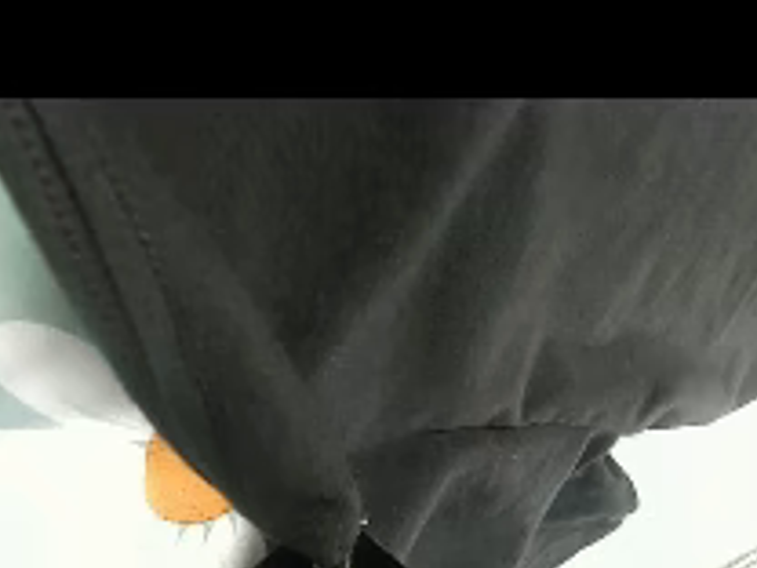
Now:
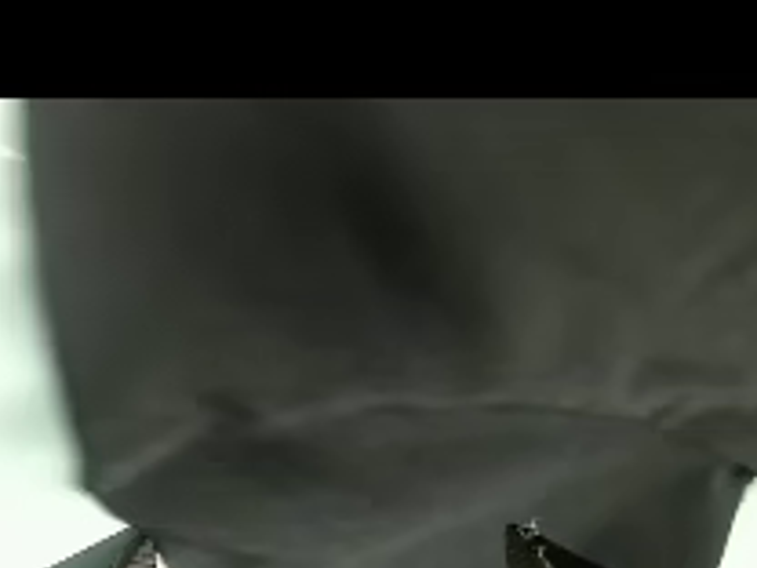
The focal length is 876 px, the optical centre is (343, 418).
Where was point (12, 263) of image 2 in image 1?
out of view
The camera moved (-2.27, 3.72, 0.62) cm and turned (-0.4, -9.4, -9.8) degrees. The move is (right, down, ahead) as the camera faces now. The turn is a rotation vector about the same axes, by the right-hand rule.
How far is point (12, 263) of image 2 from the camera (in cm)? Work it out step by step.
Same point in image 1: out of view, so can't triangulate
Depth by eye ≈ 13.4 cm
